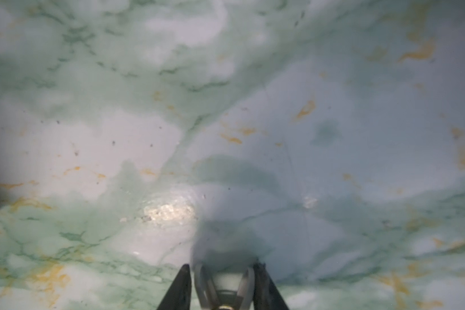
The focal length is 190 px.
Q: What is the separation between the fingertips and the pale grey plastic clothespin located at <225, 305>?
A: 16 millimetres
